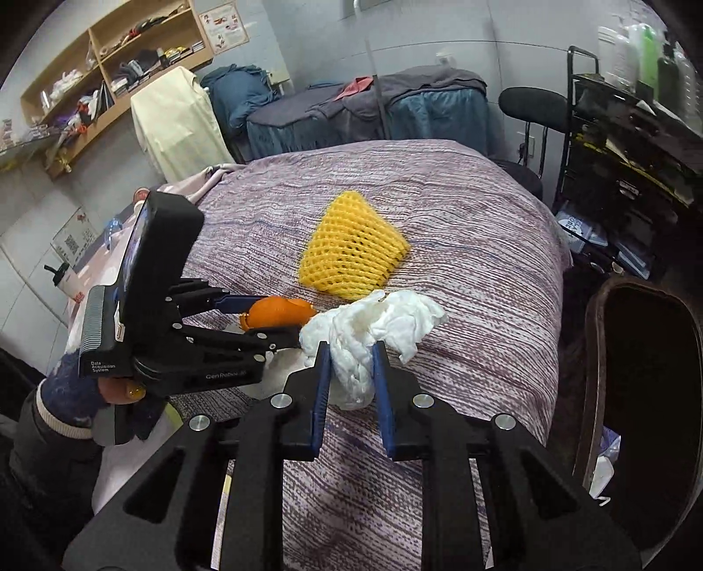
Please estimate how far pixel (x=302, y=215) lies from pixel (x=466, y=366). Measure in cm. Roughly is fine. Leave out the unit. Answer: 24
Can you tell how much farther the camera is from pixel (x=302, y=215) than from pixel (x=386, y=265)? Measure in cm. Roughly is fine. Leave out the unit. Answer: 9
Tell me the distance between the camera and pixel (x=255, y=221). Measure in cm. Roughly is fine. Leave out the unit. Answer: 33
How far is it from pixel (x=314, y=193) over to pixel (x=255, y=221)? Measure in cm. Roughly is fine. Leave out the unit. Answer: 8
Does the camera see pixel (x=466, y=366) at a greater distance than pixel (x=314, y=193)? Answer: nope
Less than 30 cm between the lens and pixel (x=505, y=319)? Answer: yep
Quick sanity check: pixel (x=353, y=290) more than 40 cm out from the camera? Answer: nope
